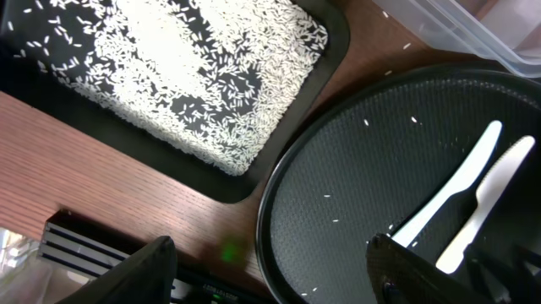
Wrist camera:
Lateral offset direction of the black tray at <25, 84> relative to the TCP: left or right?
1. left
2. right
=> 1
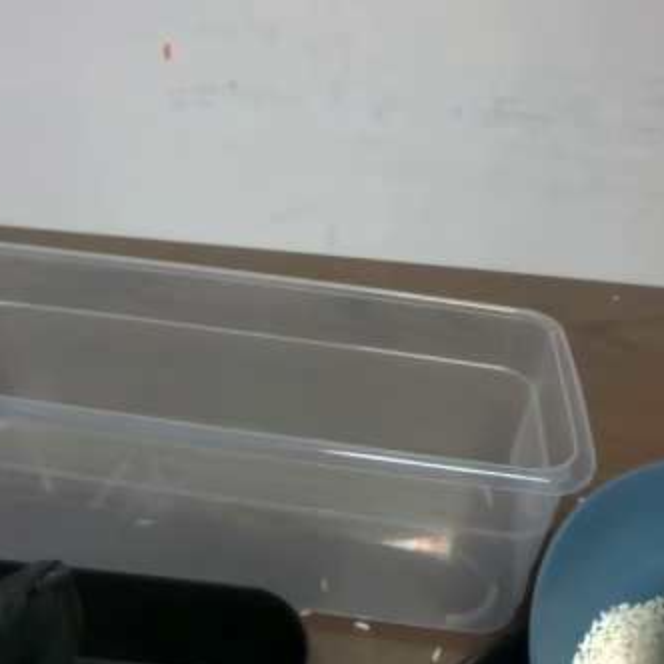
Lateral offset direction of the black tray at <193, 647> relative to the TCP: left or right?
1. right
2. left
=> 2
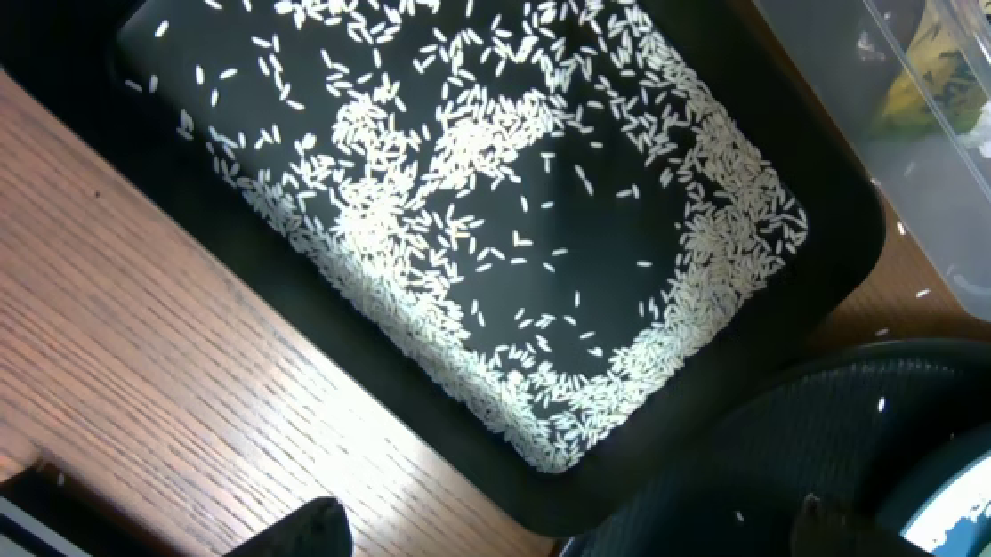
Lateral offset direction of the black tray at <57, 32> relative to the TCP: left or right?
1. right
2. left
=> 2
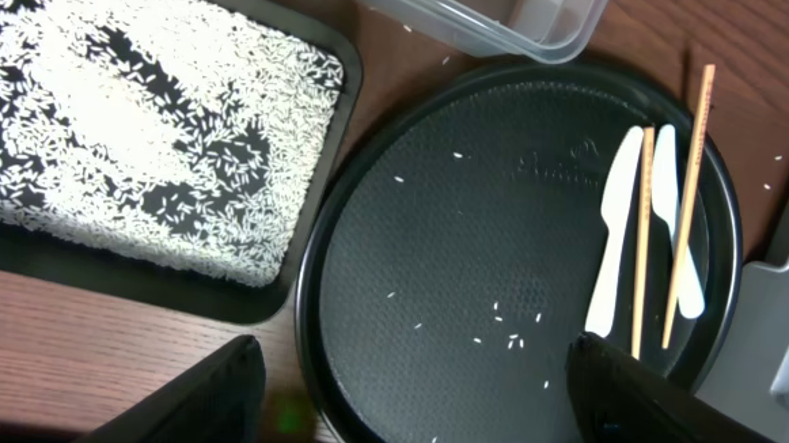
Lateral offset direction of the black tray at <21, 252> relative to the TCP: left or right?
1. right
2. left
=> 2
